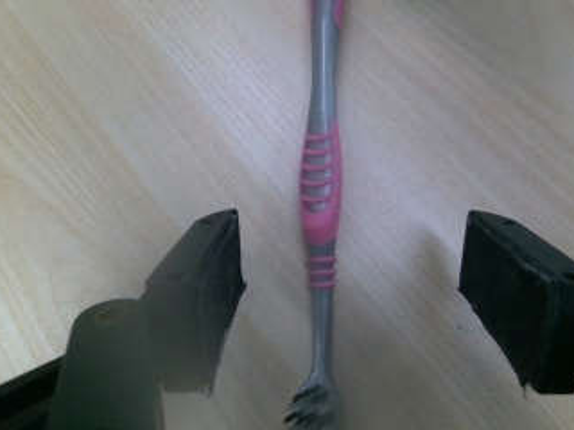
Is the separation between the toothbrush at pixel 323,180 and the camera under 8cm? Yes or no? No
Is the separation between the point at 537,113 and the camera under 20cm? Yes or no? Yes
Is the separation between the point at 485,180 and the camera under 8cm? Yes or no? No
Is the separation between the point at 438,106 and the camera under 30cm? Yes or no? Yes
Is the separation between the point at 178,74 and the camera under 20cm? Yes or no? Yes
